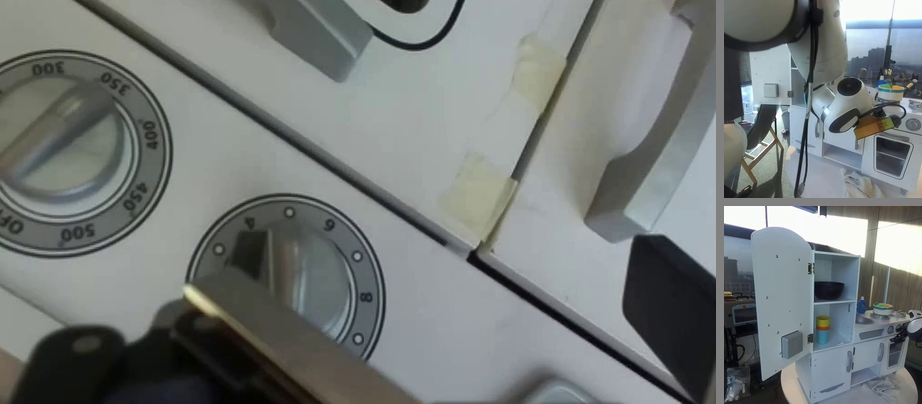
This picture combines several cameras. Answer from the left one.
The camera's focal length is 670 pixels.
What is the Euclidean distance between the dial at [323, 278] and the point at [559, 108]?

~10.1 centimetres

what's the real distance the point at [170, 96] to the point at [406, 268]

~8.4 centimetres

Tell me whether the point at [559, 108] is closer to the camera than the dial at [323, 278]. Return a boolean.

false

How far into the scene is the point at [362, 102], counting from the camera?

~20.4 centimetres

